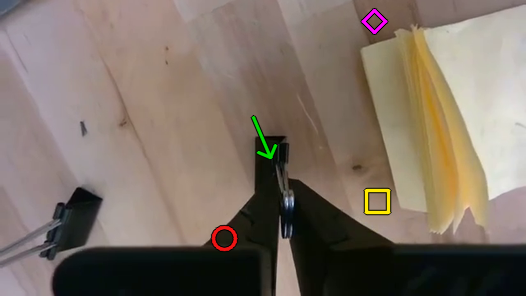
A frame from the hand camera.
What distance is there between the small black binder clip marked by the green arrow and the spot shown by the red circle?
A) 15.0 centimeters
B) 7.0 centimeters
B
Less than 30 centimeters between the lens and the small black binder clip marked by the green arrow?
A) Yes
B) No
A
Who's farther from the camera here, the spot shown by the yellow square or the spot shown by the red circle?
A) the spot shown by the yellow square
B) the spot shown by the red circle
A
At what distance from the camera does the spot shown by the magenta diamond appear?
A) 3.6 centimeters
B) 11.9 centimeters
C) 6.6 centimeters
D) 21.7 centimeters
B
